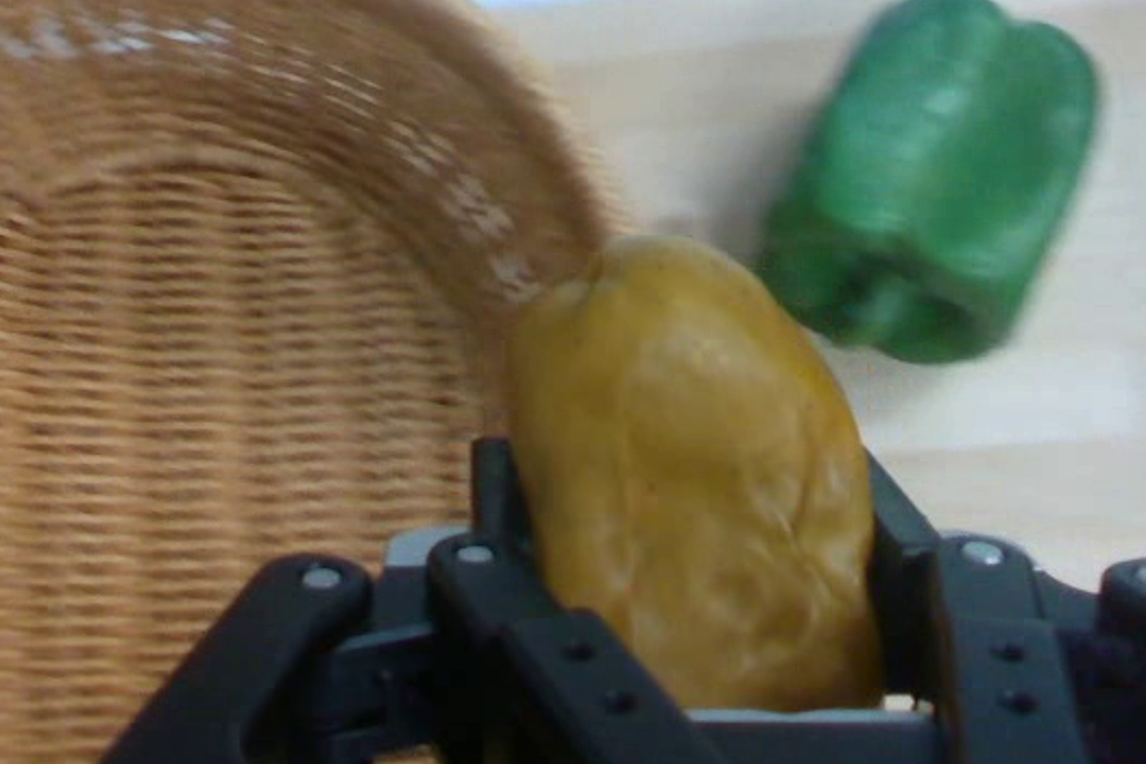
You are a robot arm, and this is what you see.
In the real world, the longest dimension of the green bell pepper is about 8.8cm.
Side to side, the width of the green bell pepper is about 5.9cm.
The distance from the green bell pepper at column 940, row 173 to the brownish-yellow potato-like vegetable at column 698, row 477 is 18.4cm.
The z-distance from the camera to the wicker basket is 36.4cm.
